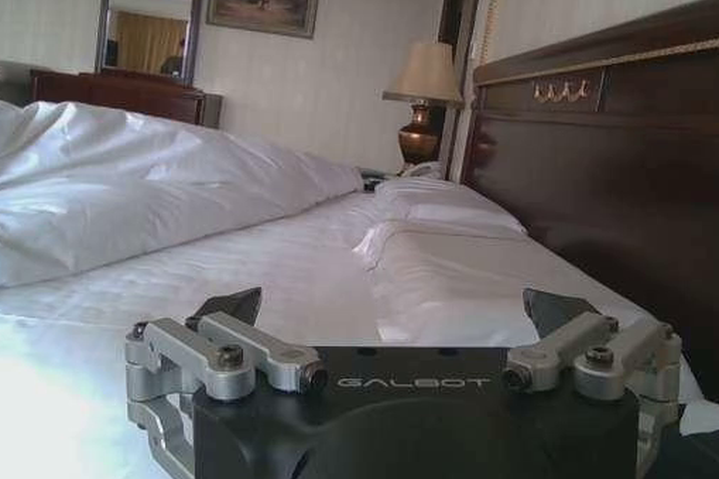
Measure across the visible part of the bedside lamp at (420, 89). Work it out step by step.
Real size ~ 54.3 cm
Edge pixels: (412, 48), (434, 150)
Apparent size = sqrt((434 - 412)**2 + (150 - 48)**2) = 104 px
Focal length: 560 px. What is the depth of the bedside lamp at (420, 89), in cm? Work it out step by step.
Distance = focal length * real size / apparent size = 560 * 54.3 / 104 = 292.4 cm
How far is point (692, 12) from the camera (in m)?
0.934
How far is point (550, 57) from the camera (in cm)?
159.6
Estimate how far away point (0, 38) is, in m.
4.023
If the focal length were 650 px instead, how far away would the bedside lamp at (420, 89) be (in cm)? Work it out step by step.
Distance = focal length * real size / apparent size = 650 * 54.3 / 104 = 339.4 cm
